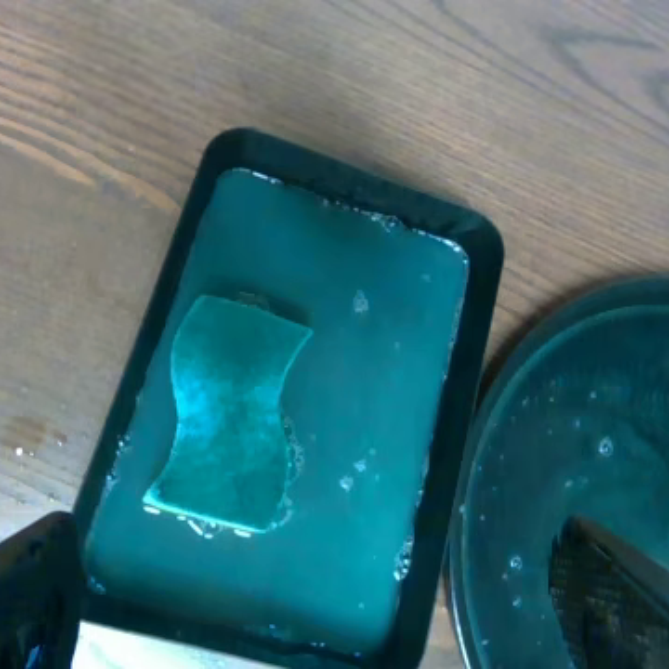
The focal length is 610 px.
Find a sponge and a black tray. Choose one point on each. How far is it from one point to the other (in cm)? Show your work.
Sponge: at (231, 409), depth ≈ 31.9 cm
Black tray: at (593, 485), depth ≈ 38.1 cm
Gap in the image plane ≈ 22.7 cm
Depth gap = 38.1 - 31.9 = 6.2 cm
Straight-line distance = √(gap in the image plane² + depth gap²) = √(22.7² + 6.2²) = 23.5 cm
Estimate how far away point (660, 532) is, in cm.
38.4
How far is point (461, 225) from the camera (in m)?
0.382
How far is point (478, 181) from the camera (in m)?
0.418
